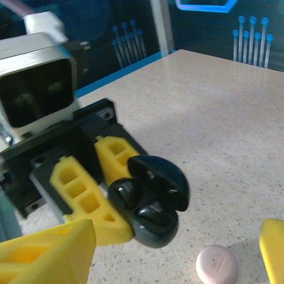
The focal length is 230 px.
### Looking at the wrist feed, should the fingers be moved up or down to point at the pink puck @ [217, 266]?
Down

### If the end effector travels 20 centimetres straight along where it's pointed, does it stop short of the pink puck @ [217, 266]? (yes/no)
No

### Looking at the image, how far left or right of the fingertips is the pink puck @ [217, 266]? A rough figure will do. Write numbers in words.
Five centimetres right

